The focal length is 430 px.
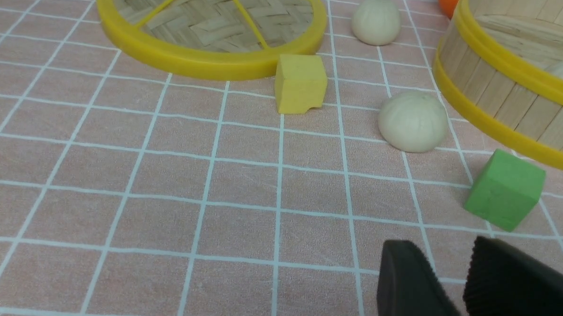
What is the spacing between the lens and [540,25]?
47.1 cm

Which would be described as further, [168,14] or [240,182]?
[168,14]

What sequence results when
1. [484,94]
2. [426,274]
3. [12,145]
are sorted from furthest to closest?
[484,94]
[12,145]
[426,274]

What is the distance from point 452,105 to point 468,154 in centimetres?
6.2

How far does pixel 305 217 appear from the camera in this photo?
0.919 ft

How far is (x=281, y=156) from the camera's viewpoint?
318 millimetres

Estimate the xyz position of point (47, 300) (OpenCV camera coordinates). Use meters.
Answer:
(-0.119, 0.072, 0.216)

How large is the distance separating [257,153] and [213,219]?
0.068m

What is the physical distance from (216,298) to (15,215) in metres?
0.127

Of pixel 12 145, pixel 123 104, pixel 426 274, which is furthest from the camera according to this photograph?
pixel 123 104

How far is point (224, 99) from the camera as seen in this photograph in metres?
0.355

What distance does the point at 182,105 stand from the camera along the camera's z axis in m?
0.342

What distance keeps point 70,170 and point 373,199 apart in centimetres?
20.4

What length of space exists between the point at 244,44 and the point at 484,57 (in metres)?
0.200

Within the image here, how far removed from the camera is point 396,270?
99 mm

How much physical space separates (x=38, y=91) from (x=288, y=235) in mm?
223

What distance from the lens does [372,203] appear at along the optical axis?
0.975 feet

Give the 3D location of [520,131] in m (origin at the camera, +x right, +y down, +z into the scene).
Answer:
(0.194, -0.022, 0.352)

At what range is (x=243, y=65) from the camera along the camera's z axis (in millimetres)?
368

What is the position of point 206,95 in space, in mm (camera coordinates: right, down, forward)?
(-62, -52, 355)

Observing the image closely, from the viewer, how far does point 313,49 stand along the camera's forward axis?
409 mm

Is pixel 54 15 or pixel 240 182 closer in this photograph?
pixel 240 182

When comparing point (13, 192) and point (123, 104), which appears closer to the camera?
point (13, 192)
